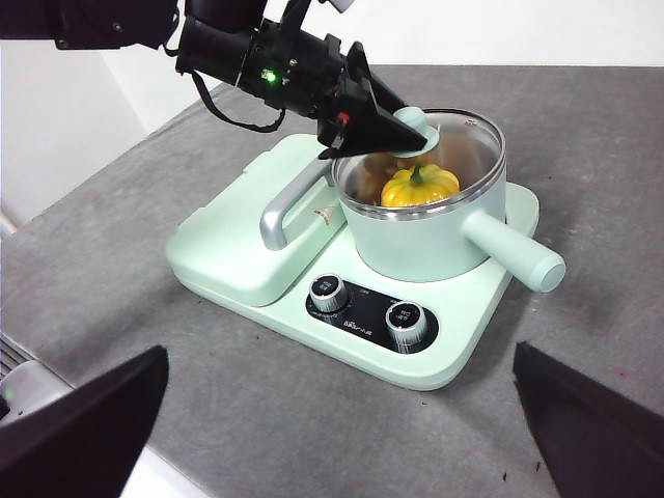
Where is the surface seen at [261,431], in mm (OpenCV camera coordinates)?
(-72, 168, 430)

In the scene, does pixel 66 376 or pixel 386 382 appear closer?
pixel 386 382

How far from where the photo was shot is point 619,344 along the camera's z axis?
1.312 ft

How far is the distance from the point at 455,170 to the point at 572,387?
15.29 inches

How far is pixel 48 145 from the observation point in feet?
4.544

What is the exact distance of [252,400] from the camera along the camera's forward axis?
45.6 centimetres

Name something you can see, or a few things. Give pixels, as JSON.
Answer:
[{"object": "lid", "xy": [441, 140]}]

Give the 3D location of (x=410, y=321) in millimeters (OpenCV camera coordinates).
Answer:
(58, 60, 384)

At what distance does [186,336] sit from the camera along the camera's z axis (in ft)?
1.776

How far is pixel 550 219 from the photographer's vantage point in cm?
52.1

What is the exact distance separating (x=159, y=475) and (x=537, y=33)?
786mm

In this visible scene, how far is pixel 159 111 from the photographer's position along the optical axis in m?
1.458

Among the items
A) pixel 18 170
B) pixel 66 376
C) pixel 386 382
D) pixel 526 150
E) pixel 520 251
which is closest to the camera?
pixel 520 251

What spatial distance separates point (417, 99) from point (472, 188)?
46.8 cm

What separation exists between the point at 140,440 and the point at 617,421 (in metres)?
0.100

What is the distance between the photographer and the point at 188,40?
13.34 inches

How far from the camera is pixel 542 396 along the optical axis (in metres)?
0.106

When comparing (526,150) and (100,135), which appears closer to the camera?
(526,150)
